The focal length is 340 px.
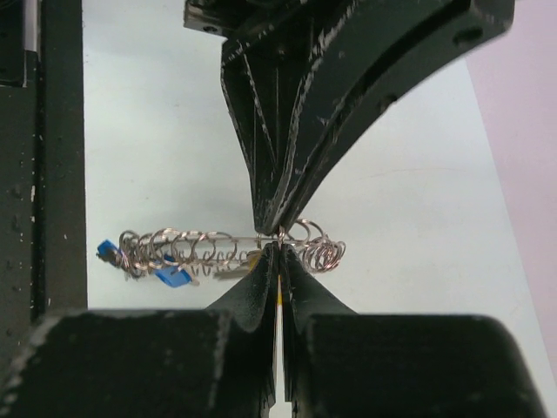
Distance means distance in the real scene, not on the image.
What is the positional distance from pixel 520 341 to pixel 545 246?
17.2 cm

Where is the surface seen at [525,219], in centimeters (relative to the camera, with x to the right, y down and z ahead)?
(44.4, 1.6, 61.6)

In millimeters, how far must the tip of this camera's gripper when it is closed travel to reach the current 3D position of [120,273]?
247

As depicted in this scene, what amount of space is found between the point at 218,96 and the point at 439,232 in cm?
39.7

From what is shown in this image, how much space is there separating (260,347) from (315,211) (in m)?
0.407

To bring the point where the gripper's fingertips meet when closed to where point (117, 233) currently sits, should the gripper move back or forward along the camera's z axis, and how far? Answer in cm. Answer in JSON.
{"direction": "forward", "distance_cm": 19.0}

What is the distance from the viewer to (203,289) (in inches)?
14.30

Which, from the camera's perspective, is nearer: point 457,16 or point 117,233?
point 457,16

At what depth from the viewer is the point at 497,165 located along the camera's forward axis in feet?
2.151

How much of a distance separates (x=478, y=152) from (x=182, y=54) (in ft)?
1.803

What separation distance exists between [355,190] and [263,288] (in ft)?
1.357

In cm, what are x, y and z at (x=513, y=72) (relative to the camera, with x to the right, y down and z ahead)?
(42.9, -25.7, 62.3)

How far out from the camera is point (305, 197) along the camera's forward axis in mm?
149

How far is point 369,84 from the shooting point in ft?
0.378

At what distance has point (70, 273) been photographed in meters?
0.315

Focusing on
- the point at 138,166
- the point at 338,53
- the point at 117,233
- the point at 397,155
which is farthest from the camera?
the point at 397,155

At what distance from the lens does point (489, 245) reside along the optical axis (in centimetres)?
59.2

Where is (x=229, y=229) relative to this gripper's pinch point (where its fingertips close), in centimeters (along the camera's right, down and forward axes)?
(-6.0, 0.4, 24.2)

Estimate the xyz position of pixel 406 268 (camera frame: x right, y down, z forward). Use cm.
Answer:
(18.2, 8.4, 49.8)

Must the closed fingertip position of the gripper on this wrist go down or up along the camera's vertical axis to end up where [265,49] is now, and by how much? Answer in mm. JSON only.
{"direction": "up", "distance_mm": 80}

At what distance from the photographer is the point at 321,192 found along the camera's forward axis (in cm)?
46.1

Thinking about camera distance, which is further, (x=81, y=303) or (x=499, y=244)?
(x=499, y=244)

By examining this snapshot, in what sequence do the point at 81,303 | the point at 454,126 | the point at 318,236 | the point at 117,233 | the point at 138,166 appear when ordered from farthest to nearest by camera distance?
the point at 454,126 → the point at 318,236 → the point at 138,166 → the point at 117,233 → the point at 81,303

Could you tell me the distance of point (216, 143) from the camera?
408 millimetres

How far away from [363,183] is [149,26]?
345 mm

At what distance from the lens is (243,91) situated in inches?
6.06

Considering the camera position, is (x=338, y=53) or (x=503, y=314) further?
(x=503, y=314)
